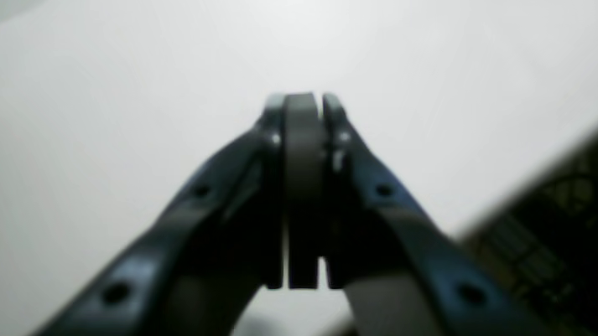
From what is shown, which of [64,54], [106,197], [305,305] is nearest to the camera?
[305,305]

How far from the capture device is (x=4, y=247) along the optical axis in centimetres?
23.5

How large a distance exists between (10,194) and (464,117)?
0.797 ft

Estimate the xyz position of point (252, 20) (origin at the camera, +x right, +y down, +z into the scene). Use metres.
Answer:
(-0.027, -0.085, 0.253)

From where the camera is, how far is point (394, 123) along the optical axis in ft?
0.600

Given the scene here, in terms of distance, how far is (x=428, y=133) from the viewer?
0.175 meters

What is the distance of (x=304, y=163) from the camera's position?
96mm

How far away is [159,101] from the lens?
0.811ft

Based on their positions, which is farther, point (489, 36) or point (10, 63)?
point (10, 63)

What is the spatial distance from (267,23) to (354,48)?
0.060 meters

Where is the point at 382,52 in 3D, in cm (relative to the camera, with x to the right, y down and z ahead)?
(3.8, -5.3, 20.5)

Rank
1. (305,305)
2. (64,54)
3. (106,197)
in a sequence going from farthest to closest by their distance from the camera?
1. (64,54)
2. (106,197)
3. (305,305)

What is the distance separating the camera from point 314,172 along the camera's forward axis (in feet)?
0.314

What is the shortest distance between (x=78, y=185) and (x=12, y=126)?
0.104 metres

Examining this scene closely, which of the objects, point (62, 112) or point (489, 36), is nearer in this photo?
point (489, 36)

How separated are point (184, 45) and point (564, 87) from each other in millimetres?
199

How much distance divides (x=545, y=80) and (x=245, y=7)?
16.9cm

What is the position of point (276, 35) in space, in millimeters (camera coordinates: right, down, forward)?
(-12, -71, 238)

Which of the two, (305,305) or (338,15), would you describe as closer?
(305,305)

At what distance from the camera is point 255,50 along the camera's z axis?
239mm

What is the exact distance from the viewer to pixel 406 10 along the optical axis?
212mm

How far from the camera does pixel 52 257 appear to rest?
0.217 m
